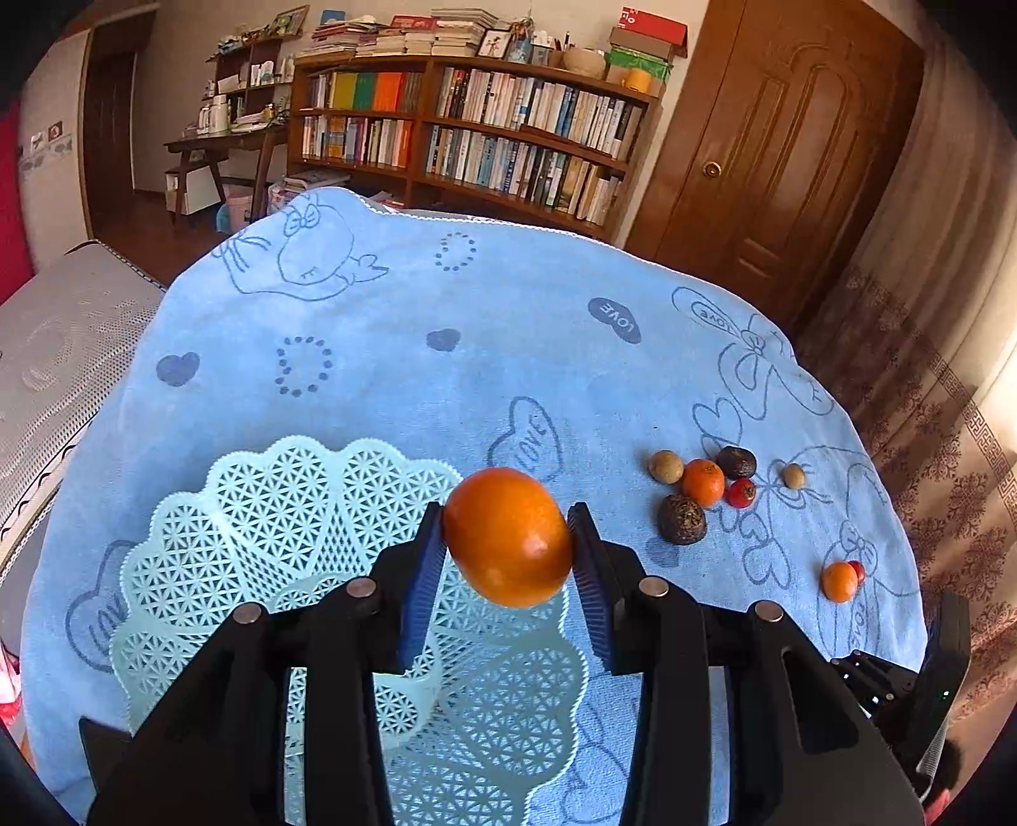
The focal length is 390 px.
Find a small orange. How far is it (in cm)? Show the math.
Pixel: (506, 532)
Edges: (456, 563), (559, 512)
Size in the image = √((559 − 456)² + (563 − 512)²) = 115 px
True size ≈ 3.3 cm
Distance = focal length × true size / size in the image = 390 × 3.3 / 115 = 11.2 cm
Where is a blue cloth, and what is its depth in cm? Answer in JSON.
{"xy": [559, 356], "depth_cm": 36.5}
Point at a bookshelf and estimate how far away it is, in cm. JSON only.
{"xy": [453, 156], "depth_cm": 128.1}
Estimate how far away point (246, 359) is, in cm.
24.8
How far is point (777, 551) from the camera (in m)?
0.270
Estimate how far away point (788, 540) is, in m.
0.281
